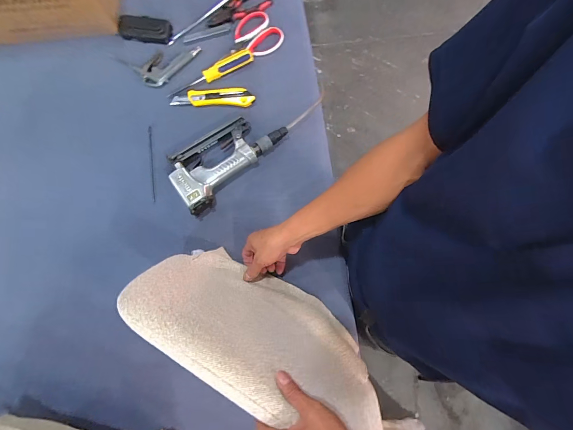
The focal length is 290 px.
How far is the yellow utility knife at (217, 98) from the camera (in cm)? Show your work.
Edges: (172, 97), (255, 97)
Real size across the view ≈ 17.7 cm
Size in pixels = 255 - 172 = 83 px
Distance from the camera = focal length × real size / size in pixels = 290 × 17.7 / 83 = 61.8 cm
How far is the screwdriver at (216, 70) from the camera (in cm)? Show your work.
Edges: (168, 95), (254, 54)
Real size across the view ≈ 20.3 cm
Size in pixels = √((254 - 168)² + (95 - 54)²) = 95 px
Distance from the camera = focal length × real size / size in pixels = 290 × 20.3 / 95 = 62.0 cm
